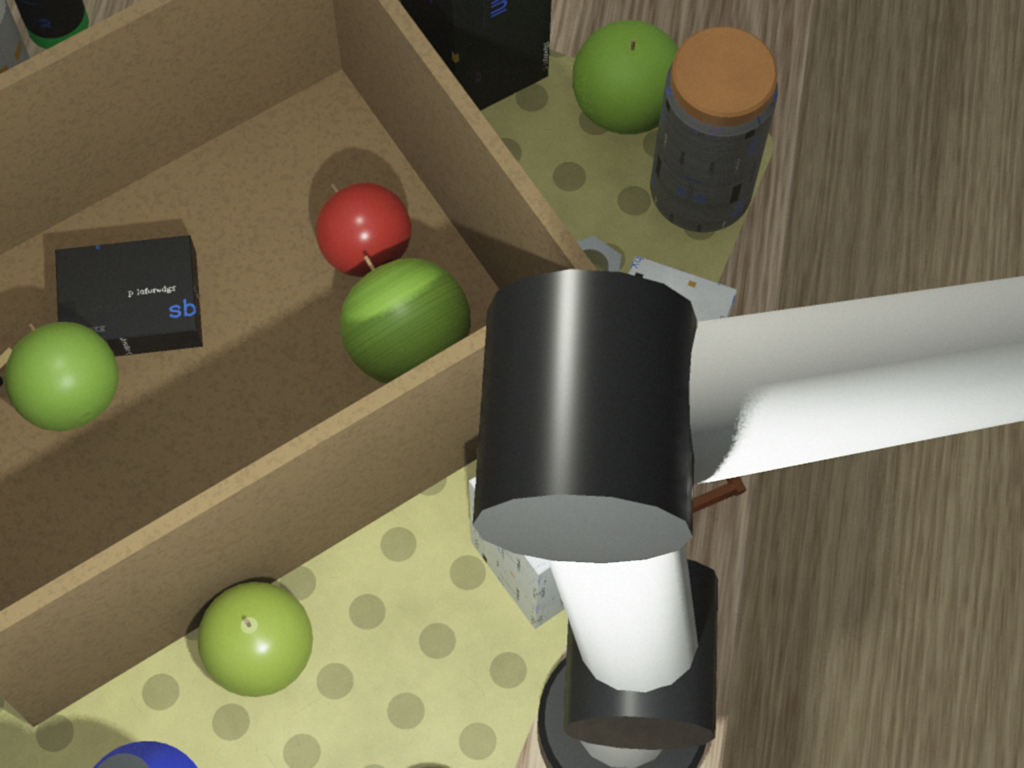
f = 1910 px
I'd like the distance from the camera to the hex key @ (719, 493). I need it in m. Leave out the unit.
1.195
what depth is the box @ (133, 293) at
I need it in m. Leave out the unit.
1.220
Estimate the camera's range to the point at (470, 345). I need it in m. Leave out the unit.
1.056
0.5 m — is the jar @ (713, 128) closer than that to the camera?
no
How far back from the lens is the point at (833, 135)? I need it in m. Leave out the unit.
2.280
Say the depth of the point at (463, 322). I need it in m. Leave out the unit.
1.181
